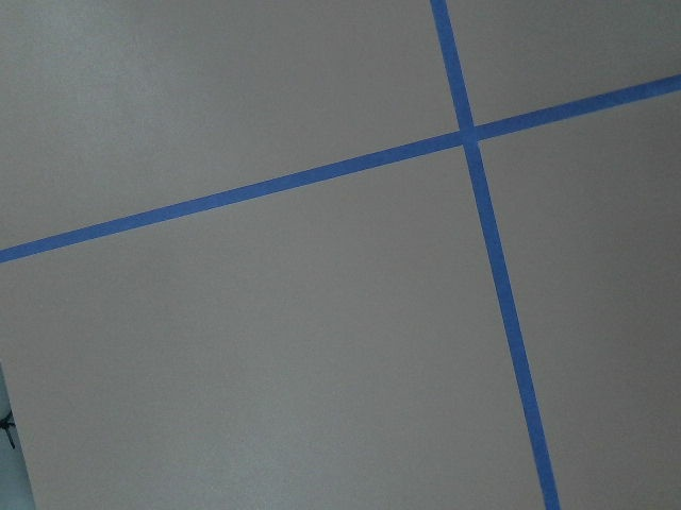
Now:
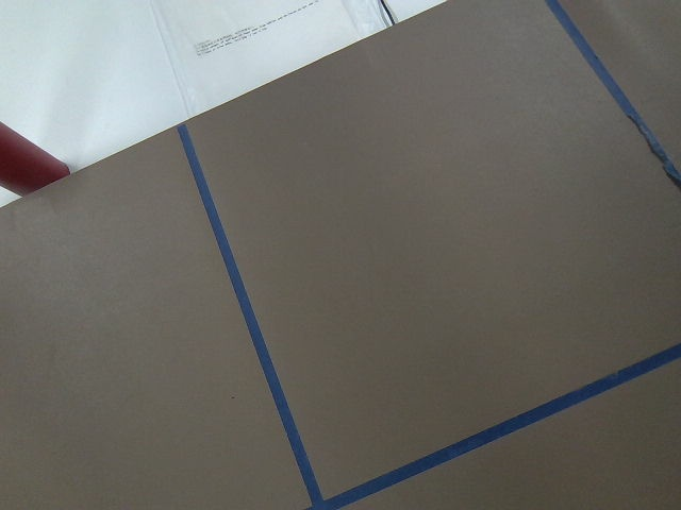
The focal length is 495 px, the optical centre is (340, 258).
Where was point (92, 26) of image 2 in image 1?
out of view
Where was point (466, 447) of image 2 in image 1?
[669, 90]
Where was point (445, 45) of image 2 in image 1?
out of view
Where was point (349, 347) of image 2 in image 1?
out of view
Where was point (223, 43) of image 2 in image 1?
out of view
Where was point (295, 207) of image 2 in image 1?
out of view
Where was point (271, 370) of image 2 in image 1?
out of view
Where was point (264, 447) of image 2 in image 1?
[405, 60]
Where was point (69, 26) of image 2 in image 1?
out of view
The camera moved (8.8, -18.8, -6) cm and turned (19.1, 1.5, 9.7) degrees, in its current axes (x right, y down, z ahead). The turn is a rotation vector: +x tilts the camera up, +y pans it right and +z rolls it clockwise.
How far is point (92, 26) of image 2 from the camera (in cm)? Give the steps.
In image 1: out of view, so can't triangulate
Depth by eye ≈ 71.3 cm
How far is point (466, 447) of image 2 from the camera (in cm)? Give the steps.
In image 1: (669, 90)
Lens distortion: small
Without the rotation = (669, 90) rotated by (-19.1, -1.5, -9.7) degrees = (612, 215)
Parallax in y = 215 − 447 = -232 px
Pixels from centre = 215 − 258 = -43 px
Depth = (focal length × move down − pixels from centre × move ahead) ÷ parallax = (495 × (-18.8) − (-43) × (-6)) ÷ (-232) = (-9306 − 258) ÷ (-232) = -9564 ÷ (-232) = 41.2 cm
